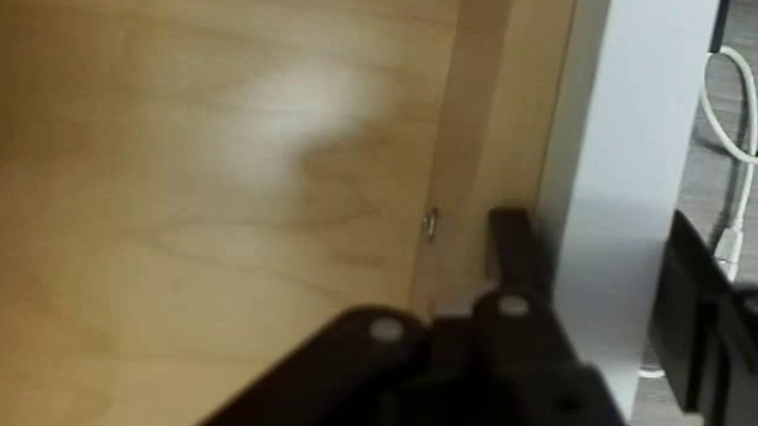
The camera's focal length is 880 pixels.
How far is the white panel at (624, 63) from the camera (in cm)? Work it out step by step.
Actual size ≈ 2.3 cm
Edges: (568, 52), (701, 79)
Size in pixels = √((701 − 568)² + (79 − 52)²) = 136 px
Distance = focal length × actual size ÷ size in pixels = 880 × 2.3 ÷ 136 = 14.9 cm
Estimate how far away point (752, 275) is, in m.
1.036
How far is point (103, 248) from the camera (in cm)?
21.7
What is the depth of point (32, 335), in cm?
21.9
